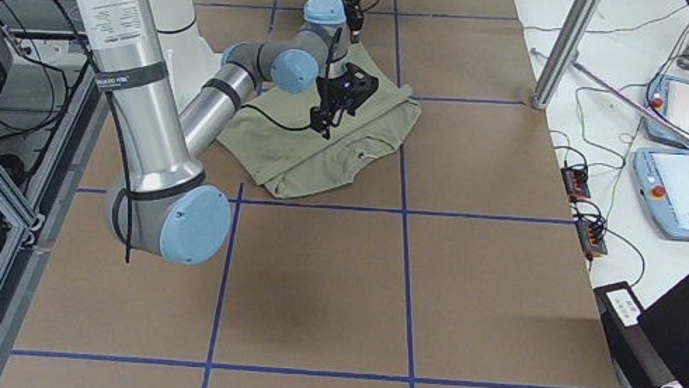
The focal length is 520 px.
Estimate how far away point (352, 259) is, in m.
1.154
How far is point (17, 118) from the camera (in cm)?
243.0
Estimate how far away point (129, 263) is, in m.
1.149
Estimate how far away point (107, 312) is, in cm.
108.4
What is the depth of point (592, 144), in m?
1.500
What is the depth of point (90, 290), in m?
1.114
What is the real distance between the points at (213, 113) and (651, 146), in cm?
127.2
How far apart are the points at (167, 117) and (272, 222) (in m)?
0.553
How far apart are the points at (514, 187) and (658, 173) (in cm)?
46.1
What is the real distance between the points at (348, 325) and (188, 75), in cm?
79.7
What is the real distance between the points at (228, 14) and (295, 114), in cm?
53.1
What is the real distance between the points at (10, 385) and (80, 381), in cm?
13.2
